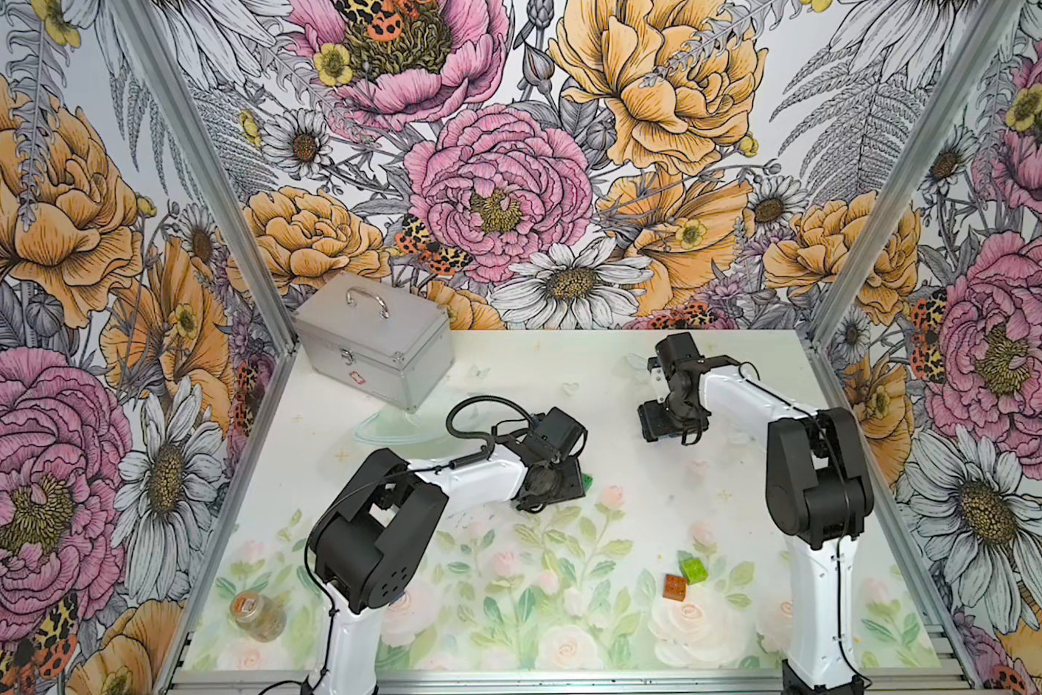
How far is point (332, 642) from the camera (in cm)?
58.2
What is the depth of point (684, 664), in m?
0.81
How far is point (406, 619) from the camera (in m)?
0.86
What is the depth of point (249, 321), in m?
1.13
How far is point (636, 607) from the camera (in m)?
0.87
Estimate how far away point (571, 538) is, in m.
0.94
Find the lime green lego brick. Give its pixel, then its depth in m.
(694, 570), 0.889 m
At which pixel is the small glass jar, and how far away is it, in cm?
(263, 618), 80.7 cm
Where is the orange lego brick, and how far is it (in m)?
(674, 588), 0.867 m
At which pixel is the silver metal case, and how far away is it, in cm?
(387, 339), 103.2 cm
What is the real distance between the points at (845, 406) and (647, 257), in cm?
52.9
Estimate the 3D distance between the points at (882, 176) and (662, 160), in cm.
39.6
